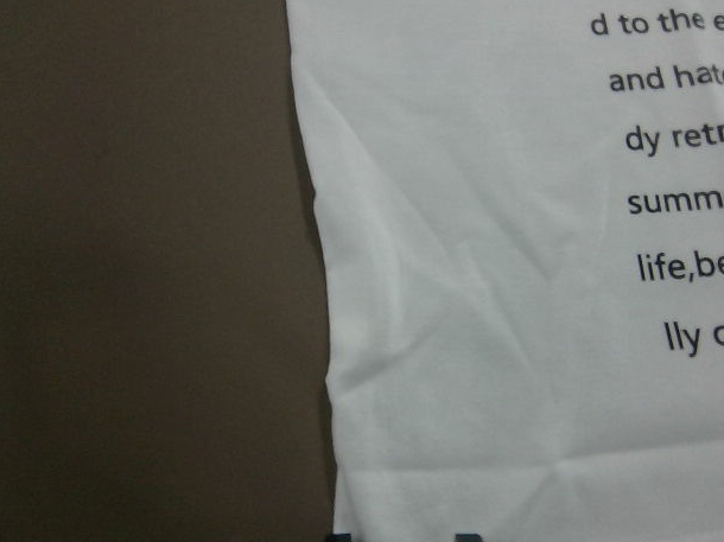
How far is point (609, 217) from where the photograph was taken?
0.598 ft

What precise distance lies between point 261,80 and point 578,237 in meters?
0.117

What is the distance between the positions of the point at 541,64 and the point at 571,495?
142 millimetres

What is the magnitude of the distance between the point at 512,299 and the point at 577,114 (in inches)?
2.76

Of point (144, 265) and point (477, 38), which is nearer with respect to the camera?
point (144, 265)

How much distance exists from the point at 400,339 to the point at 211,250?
0.065 meters

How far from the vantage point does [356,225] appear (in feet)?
0.575

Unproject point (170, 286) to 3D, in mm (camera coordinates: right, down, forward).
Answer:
(-58, 5, 169)

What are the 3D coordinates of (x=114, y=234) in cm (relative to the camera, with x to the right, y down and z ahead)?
(-7.6, -1.1, 17.1)

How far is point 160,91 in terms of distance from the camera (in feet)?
0.597

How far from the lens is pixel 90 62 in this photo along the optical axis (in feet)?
0.598

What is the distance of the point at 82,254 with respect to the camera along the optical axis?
16.9 centimetres

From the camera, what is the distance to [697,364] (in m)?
0.174

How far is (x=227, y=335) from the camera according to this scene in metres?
0.167

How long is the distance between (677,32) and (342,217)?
0.142 metres

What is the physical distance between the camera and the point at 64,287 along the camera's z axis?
0.167 meters

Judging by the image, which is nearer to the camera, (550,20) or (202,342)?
(202,342)

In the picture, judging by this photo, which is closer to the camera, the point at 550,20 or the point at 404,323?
the point at 404,323

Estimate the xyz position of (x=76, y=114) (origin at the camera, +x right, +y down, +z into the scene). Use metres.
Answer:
(-0.092, -0.051, 0.178)

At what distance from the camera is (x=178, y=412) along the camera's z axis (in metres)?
0.161

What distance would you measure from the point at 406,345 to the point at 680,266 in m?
0.095
